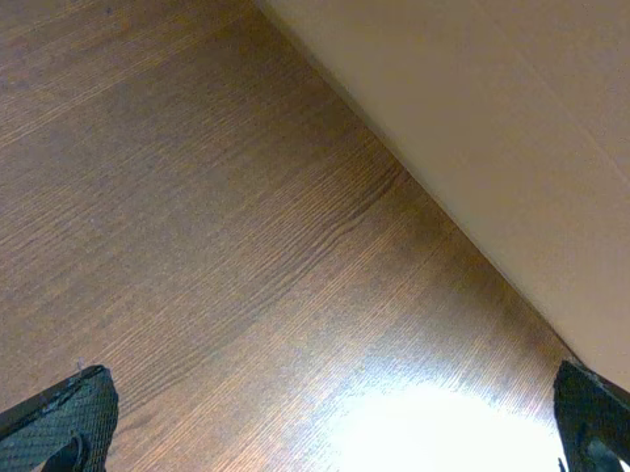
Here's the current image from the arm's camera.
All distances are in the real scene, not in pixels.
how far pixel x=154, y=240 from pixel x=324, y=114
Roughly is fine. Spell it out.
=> Twenty-five centimetres
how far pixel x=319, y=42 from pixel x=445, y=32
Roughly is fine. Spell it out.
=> Eighteen centimetres
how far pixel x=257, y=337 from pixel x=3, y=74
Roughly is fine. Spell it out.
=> Thirty-six centimetres
